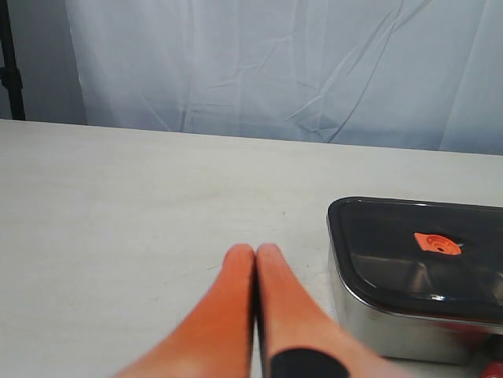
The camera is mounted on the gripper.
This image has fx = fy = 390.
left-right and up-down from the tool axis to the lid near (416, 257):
right: 0.135 m and down: 0.108 m
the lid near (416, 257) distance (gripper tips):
0.246 m
